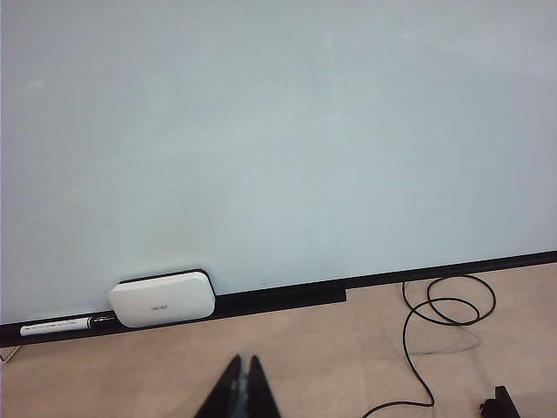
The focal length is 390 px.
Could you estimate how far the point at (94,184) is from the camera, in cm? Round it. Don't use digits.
forty-six centimetres
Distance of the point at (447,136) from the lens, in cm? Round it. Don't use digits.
forty-one centimetres
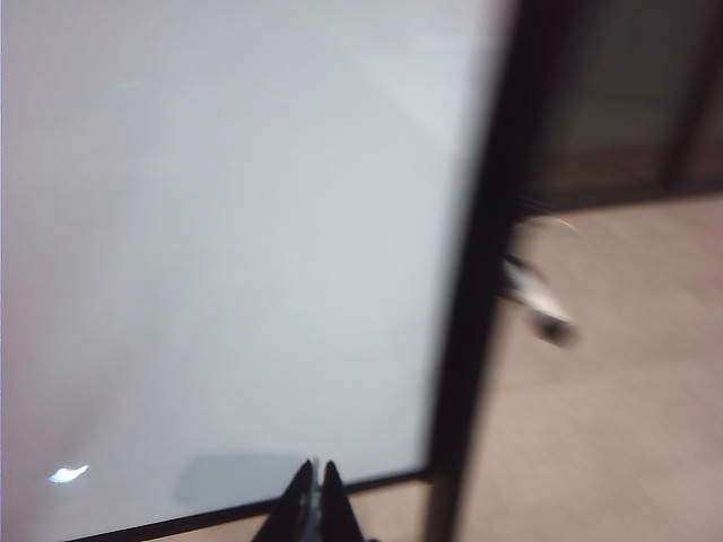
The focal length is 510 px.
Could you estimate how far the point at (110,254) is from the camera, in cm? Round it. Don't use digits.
twenty-six centimetres
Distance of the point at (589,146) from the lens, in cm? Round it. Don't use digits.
two hundred one centimetres
